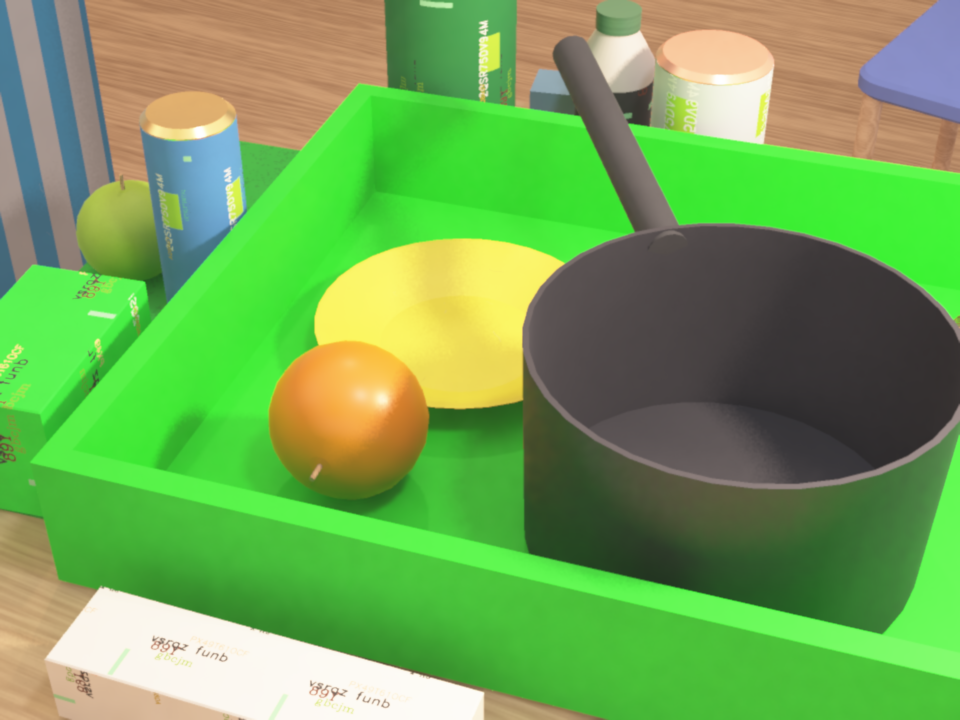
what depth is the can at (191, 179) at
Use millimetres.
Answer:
805 millimetres
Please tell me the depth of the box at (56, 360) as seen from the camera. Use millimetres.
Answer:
729 millimetres
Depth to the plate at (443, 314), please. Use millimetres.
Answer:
872 millimetres
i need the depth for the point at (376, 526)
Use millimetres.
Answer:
628 millimetres
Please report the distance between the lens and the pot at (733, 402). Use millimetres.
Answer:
797 millimetres
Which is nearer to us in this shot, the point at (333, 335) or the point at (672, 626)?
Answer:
The point at (672, 626)
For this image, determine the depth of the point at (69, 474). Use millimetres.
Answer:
658 millimetres
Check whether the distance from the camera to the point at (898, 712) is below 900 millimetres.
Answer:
Yes
